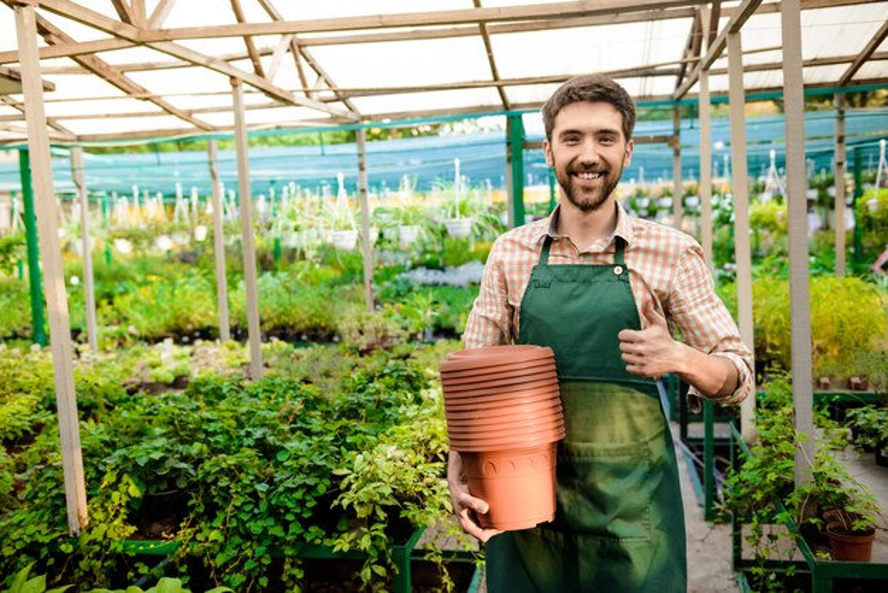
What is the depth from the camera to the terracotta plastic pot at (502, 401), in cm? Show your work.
Opposite edges: (443, 404), (560, 398)
Physical span parallel to the image plane: about 23.7 cm
Span in the image = sqrt((560 - 443)^2 + (404 - 398)^2) = 117 px
Focal length: about 780 px
Depth = focal length * physical span / span in the image = 780 * 23.7 / 117 = 158.0 cm
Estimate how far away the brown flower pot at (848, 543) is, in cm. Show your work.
Opposite edges: (827, 536), (875, 536)
Physical span parallel to the image plane: about 16.8 cm
Span in the image = 875 - 827 = 48 px
Depth = focal length * physical span / span in the image = 780 * 16.8 / 48 = 273.0 cm
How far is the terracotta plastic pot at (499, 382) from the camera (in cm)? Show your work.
Opposite edges: (441, 382), (558, 381)
Physical span parallel to the image plane: about 23.8 cm
Span in the image = sqrt((558 - 441)^2 + (382 - 381)^2) = 117 px
Depth = focal length * physical span / span in the image = 780 * 23.8 / 117 = 158.7 cm
